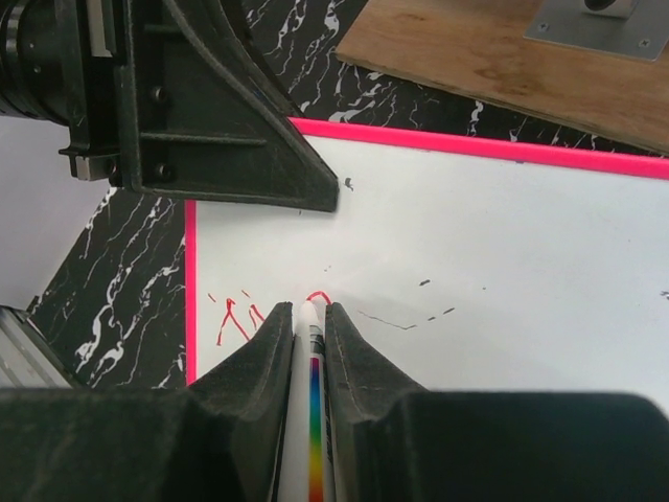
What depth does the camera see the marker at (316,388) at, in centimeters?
Somewhere near 11 centimeters.

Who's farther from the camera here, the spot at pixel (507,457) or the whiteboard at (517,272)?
The more distant is the whiteboard at (517,272).

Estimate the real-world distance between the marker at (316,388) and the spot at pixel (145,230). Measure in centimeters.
Somewhere around 45 centimeters.

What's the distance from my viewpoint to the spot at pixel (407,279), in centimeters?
17 centimeters or so.

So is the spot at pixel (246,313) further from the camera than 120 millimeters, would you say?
Yes

